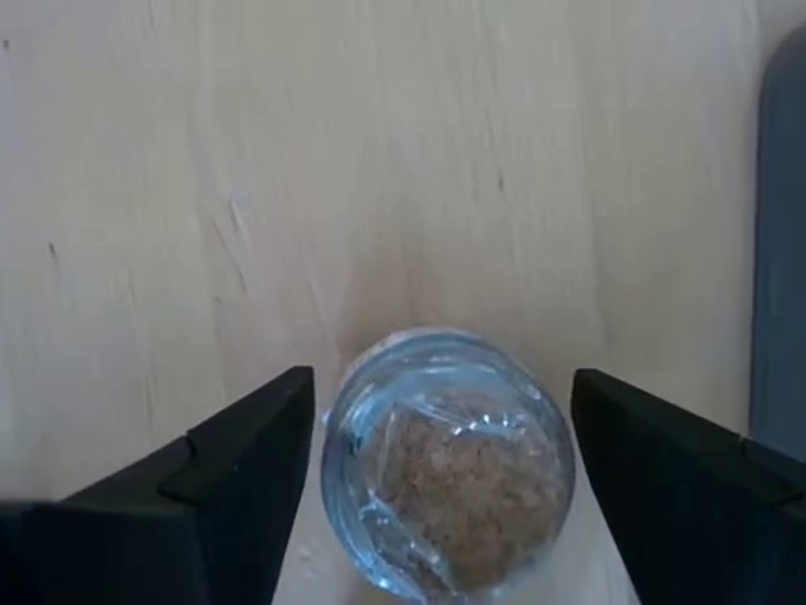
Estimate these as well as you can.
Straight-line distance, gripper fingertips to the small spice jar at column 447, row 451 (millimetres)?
Approximately 23 mm.
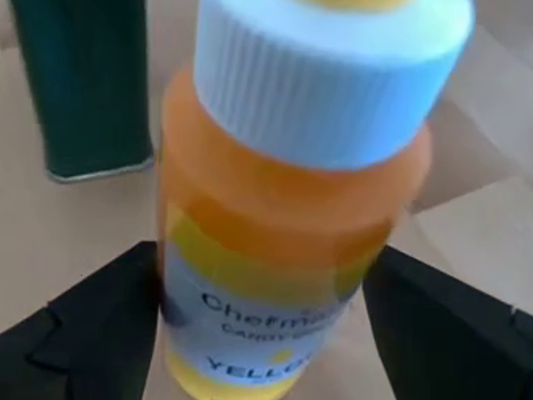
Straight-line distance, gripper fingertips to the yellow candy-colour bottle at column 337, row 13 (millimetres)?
Approximately 67 mm.
